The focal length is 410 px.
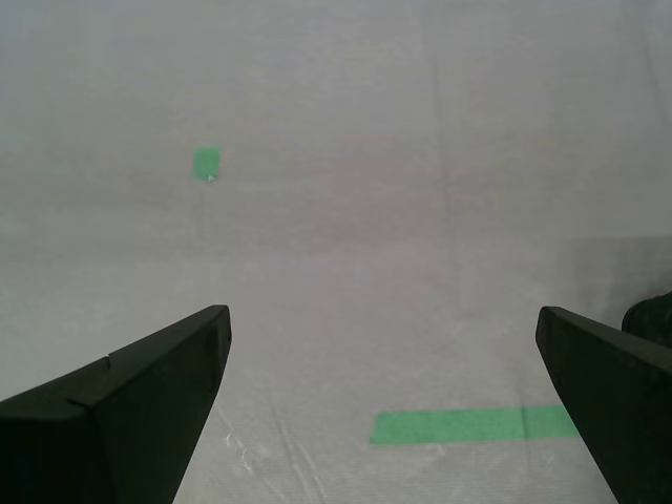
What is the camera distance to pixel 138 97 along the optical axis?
1.037 ft

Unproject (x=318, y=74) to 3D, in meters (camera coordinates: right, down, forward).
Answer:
(-0.020, -0.143, 0.322)

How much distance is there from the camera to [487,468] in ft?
0.814

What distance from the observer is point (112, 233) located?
0.287 meters

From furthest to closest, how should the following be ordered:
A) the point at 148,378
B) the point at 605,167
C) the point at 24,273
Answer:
the point at 605,167 → the point at 24,273 → the point at 148,378

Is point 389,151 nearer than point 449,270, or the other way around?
point 449,270

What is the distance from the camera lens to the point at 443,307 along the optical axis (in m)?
0.274

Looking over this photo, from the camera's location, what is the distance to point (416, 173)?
0.984 feet

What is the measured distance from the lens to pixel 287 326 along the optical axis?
0.271m

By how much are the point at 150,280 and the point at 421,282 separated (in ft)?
0.603

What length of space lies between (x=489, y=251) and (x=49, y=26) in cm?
39.0

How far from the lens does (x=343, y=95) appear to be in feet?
1.039

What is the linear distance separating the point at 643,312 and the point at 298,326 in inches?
8.63

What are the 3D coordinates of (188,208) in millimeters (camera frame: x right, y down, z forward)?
(-110, -34, 292)

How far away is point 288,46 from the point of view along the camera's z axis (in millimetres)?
328

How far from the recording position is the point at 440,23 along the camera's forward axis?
1.099 ft

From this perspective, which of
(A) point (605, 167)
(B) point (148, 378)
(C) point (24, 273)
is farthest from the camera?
(A) point (605, 167)

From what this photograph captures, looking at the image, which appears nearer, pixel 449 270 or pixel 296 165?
pixel 449 270

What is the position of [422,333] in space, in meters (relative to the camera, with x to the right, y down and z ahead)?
(0.052, 0.051, 0.270)

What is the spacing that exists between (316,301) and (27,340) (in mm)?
191

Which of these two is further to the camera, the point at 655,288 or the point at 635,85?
the point at 635,85

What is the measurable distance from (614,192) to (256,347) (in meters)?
0.277

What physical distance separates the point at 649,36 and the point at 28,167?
497 millimetres
